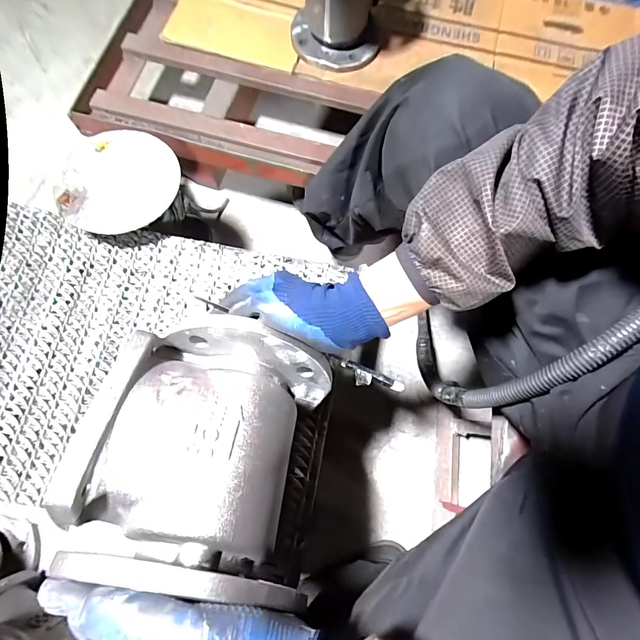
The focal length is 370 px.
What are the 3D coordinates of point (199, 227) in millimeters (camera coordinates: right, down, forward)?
(-219, -166, 668)

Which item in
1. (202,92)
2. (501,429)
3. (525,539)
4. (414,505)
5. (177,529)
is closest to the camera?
(177,529)

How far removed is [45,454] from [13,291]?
0.743 ft

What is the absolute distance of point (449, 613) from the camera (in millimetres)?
258

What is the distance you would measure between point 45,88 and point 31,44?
0.115 m

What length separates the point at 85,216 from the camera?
49.2 centimetres

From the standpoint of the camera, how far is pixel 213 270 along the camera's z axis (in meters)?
0.522

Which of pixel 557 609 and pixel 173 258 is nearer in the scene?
pixel 557 609

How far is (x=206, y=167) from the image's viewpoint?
2.437ft

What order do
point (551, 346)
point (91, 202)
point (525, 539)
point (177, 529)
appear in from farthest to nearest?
point (91, 202) → point (551, 346) → point (525, 539) → point (177, 529)

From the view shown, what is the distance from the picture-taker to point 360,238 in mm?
544

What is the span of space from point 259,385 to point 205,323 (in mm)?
72

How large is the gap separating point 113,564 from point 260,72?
777mm

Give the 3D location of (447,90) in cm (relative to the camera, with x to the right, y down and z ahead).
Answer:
(10.6, -19.1, 30.8)

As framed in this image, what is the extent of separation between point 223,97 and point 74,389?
67.0 cm

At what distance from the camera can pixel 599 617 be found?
245 mm

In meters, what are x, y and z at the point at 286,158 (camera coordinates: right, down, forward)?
(-0.063, -0.306, 0.699)

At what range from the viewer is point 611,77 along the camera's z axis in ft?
0.724

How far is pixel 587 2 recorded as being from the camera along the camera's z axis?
2.541 feet

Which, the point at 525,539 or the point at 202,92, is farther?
the point at 202,92

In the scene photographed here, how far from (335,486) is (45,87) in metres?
1.086

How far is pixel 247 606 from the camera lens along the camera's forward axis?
0.683 feet

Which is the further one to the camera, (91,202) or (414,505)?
(414,505)
